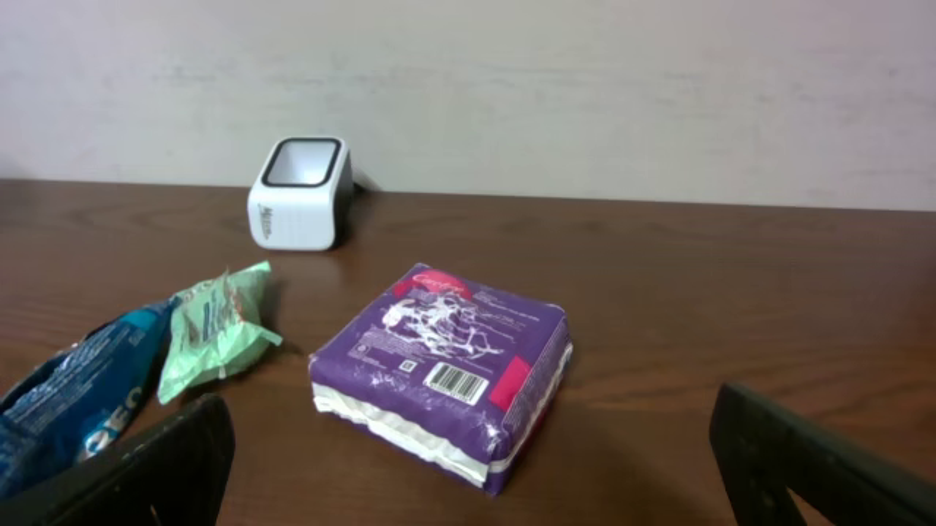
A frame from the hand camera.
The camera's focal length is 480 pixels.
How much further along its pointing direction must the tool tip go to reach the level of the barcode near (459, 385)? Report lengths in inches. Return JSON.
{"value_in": 5.1}

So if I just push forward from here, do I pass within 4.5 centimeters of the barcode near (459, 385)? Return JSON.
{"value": false}

